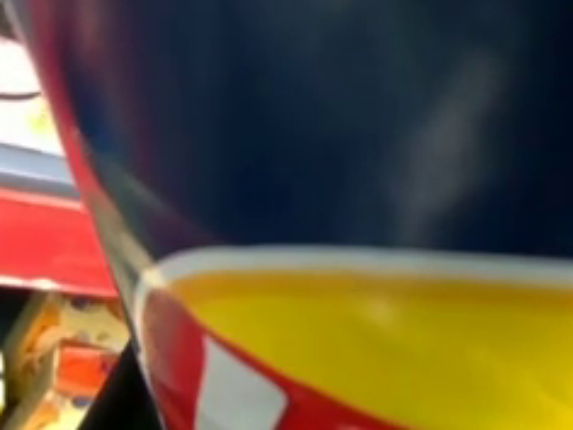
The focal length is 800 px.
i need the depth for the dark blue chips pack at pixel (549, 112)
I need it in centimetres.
The depth of the dark blue chips pack at pixel (549, 112) is 3.8 cm.

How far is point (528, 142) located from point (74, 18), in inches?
As the crow flies, point (528, 142) to point (74, 18) is 1.0 in.

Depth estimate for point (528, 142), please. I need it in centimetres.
Measured from the camera, point (528, 142) is 3.8 cm away.

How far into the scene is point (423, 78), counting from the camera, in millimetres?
Along the camera's viewing axis, point (423, 78) is 38 mm out.

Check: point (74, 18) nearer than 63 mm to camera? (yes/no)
yes

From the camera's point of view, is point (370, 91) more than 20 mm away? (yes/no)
yes

